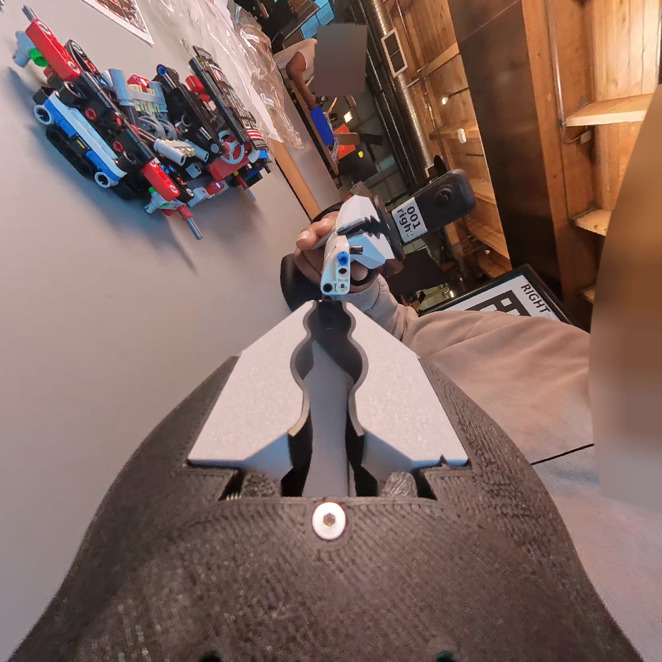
<question>what is distance between the spot at (43, 302) and the spot at (474, 29)
[A] 3.4 feet
[B] 16.1 feet
[C] 9.5 feet
[D] 5.7 feet</question>
<answer>B</answer>
<question>depth from camera for the spot at (216, 112)
[A] 3.2 feet
[B] 0.8 feet
[C] 1.6 feet</question>
<answer>B</answer>
<question>For this image, determine the depth of the spot at (286, 61).
[A] 3.9 feet
[B] 7.5 feet</question>
<answer>B</answer>
